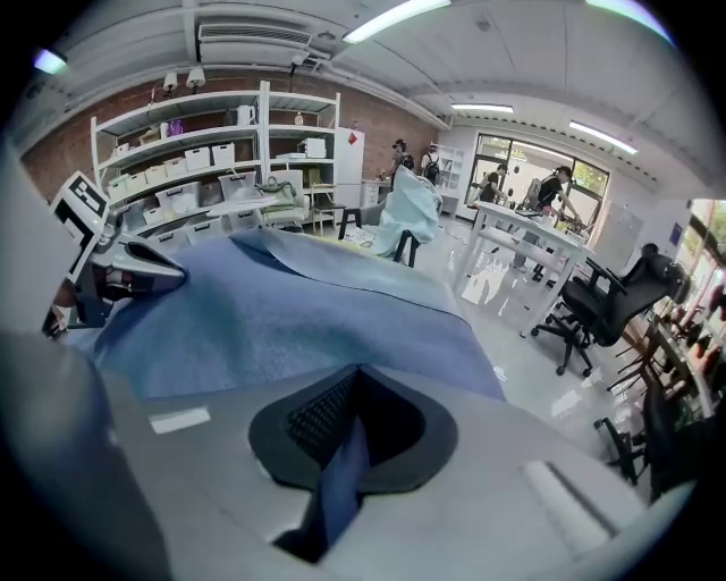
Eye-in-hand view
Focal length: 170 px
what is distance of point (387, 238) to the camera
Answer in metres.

0.904 metres.

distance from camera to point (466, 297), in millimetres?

It's about 1444 millimetres away.

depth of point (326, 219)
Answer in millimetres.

About 2711 millimetres.

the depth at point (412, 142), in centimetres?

Estimated at 370.4 centimetres.

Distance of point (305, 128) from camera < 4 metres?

Yes

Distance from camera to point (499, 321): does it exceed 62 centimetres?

Yes

